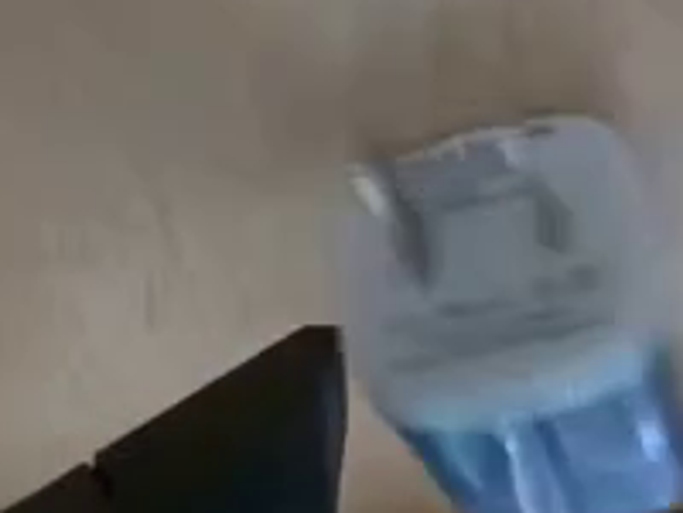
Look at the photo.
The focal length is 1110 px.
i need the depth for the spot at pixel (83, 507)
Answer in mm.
Depth: 72 millimetres.

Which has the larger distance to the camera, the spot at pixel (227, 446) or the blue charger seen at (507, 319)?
I'd go with the blue charger seen at (507, 319).

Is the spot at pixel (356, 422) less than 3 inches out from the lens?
no

